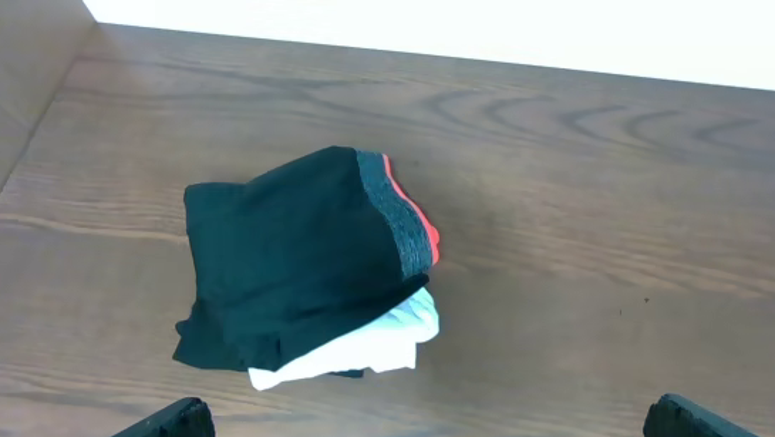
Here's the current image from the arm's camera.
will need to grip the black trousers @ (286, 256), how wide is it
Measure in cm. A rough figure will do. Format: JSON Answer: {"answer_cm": 23}
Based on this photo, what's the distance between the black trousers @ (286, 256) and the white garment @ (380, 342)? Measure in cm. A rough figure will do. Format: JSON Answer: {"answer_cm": 13}
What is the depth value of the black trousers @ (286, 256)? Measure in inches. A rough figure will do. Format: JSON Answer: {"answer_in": 17}
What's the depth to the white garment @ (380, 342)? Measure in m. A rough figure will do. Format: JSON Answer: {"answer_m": 0.48}
